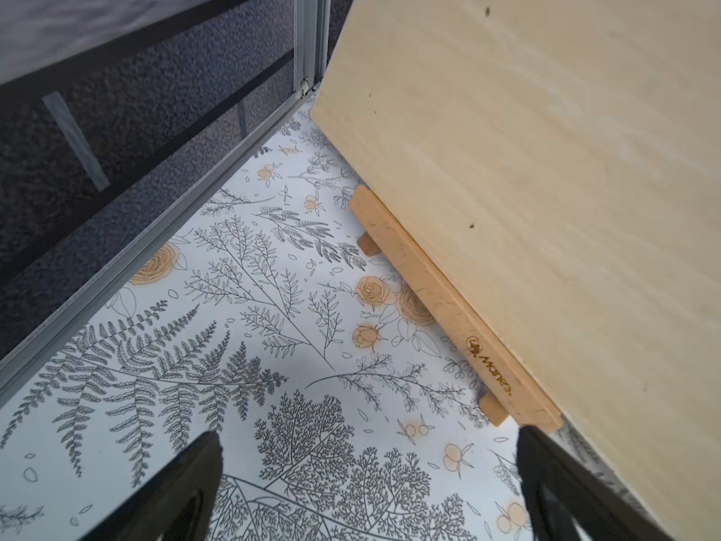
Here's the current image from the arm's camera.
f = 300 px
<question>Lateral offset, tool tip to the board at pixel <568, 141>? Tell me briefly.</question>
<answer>Close to 102 mm right.</answer>
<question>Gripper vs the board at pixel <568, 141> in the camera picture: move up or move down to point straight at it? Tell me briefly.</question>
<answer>Camera frame says up.</answer>
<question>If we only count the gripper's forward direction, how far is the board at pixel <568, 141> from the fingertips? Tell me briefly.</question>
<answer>It's 100 mm.</answer>
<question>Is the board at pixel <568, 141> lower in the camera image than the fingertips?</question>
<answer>No.</answer>
